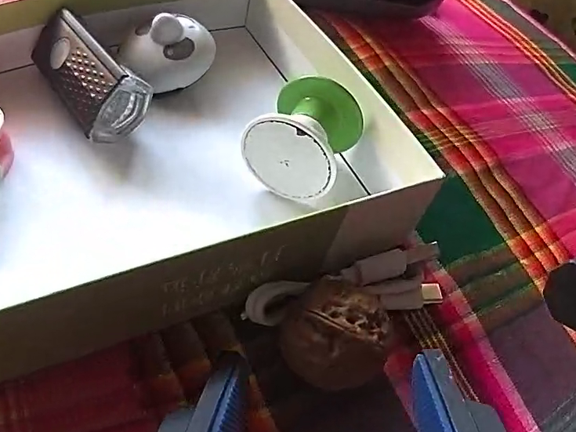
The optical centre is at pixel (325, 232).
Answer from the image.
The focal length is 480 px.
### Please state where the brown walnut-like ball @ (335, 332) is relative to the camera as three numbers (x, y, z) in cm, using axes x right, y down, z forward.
(0.2, 2.3, 11.8)

